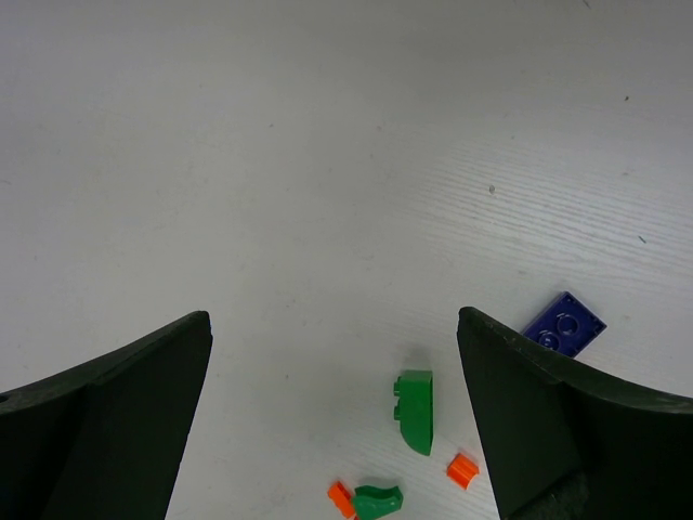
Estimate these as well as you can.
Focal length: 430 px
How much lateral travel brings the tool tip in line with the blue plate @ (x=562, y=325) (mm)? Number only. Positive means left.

-143

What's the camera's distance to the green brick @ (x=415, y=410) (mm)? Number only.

276

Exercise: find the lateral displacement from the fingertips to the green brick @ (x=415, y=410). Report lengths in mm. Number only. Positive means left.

-48

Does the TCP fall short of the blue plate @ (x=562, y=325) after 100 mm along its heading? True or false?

False

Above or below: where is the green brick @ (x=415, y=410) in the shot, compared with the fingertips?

Below

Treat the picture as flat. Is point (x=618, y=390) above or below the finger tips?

Below

